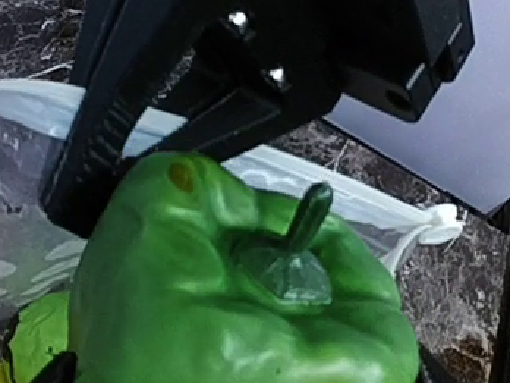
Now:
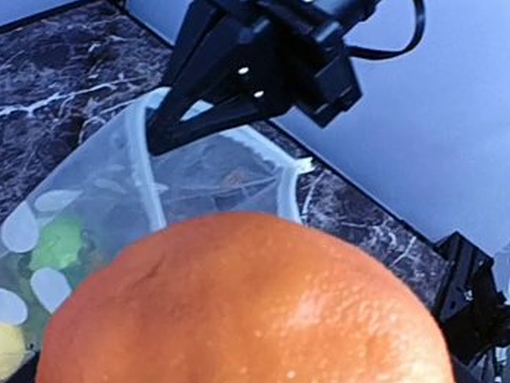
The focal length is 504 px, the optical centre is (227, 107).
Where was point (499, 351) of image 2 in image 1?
out of view
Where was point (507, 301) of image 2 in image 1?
out of view
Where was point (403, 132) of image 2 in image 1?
hidden
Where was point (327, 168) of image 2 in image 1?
[352, 139]
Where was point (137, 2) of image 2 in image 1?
out of view
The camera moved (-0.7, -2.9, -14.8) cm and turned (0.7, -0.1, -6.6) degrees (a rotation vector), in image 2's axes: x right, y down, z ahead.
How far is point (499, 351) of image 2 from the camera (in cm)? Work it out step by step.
Match in image 1: out of view, so can't triangulate
Estimated depth ≈ 54.3 cm
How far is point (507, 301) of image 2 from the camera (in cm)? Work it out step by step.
Match in image 1: out of view, so can't triangulate
Estimated depth ≈ 44.1 cm
